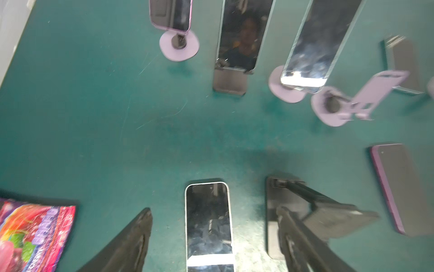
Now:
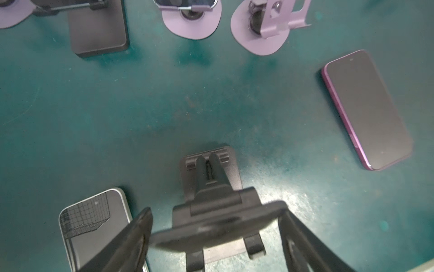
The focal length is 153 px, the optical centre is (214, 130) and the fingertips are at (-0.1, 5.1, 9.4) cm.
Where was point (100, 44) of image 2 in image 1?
[230, 88]
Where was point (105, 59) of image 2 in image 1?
[229, 97]
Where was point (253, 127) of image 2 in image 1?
[318, 173]
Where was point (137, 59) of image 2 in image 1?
[248, 104]
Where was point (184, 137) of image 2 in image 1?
[271, 163]
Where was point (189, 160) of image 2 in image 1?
[280, 180]
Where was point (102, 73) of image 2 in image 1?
[225, 105]
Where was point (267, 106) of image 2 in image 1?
[329, 161]
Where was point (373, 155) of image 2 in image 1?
[404, 222]
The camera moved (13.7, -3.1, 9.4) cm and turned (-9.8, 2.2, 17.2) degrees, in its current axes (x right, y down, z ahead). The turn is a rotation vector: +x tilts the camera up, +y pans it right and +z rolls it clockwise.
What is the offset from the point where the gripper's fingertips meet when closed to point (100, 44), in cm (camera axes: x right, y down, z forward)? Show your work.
In image 1: (230, 88)
Lens distortion: small
Corrected for the turn = (230, 88) rotated by (9.8, -2.2, -17.2) degrees = (207, 56)
Disparity in x = 207 - 100 = 107 px
Pixels from centre = 207 - 214 = -7 px
Depth = (focal length · move right - pixels from centre · move ahead) / disparity = (153 · 13.7 - (-7) · 9.4) / 107 = (2096.1 - (-65.8)) / 107 = 2161.9 / 107 = 20.2 cm
Right of the camera ≈ -15.0 cm
Down from the camera ≈ -10.7 cm
From the fingertips = (right, down, depth) - fingertips = (-15.0, -10.7, 20.2) - (-0.1, 5.1, 9.4) = (-14.9, -15.8, 10.8) cm
Would closing now pinch that exact spot? no
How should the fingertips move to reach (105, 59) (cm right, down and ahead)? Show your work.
In image 1: (229, 97)
Lens distortion: small
Corrected for the turn = (229, 97) rotated by (9.8, -2.2, -17.2) degrees = (209, 66)
Disparity in x = 209 - 105 = 104 px
Pixels from centre = 209 - 214 = -5 px
Depth = (focal length · move right - pixels from centre · move ahead) / disparity = (153 · 13.7 - (-5) · 9.4) / 104 = (2096.1 - (-47)) / 104 = 2143.1 / 104 = 20.6 cm
Right of the camera ≈ -14.6 cm
Down from the camera ≈ -9.0 cm
From the fingertips = (right, down, depth) - fingertips = (-14.6, -9.0, 20.6) - (-0.1, 5.1, 9.4) = (-14.5, -14.1, 11.2) cm
Would closing now pinch that exact spot? no
